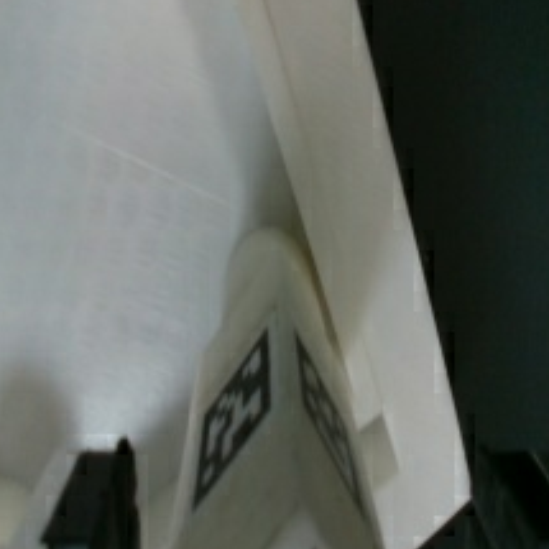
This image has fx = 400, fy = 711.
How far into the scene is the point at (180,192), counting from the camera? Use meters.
0.14 meters
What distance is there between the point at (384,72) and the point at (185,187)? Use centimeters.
7 centimeters
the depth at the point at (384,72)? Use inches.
5 inches
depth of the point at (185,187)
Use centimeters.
14 centimeters
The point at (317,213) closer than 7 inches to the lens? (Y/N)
Y
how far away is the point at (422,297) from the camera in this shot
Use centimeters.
12 centimeters
